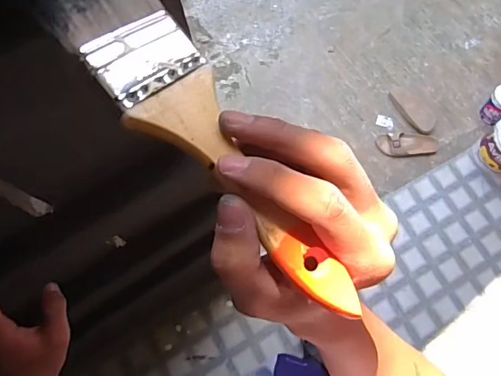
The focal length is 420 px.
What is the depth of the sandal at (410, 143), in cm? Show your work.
Opposite edges: (375, 145), (438, 145)
Real size ≈ 26.1 cm
Size in the image = 438 − 375 = 63 px
Depth = focal length × real size ÷ size in the image = 420 × 26.1 ÷ 63 = 174.0 cm
